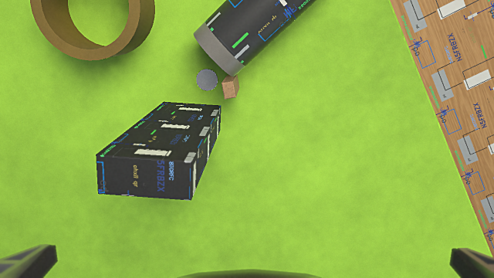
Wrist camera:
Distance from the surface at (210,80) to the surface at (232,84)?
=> 60 millimeters
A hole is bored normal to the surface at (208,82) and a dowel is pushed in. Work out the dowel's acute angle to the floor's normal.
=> 0°
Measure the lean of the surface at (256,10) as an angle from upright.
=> 87°
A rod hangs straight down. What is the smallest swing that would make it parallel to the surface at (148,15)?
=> 0°
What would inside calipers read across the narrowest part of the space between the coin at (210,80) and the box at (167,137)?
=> 14 millimeters
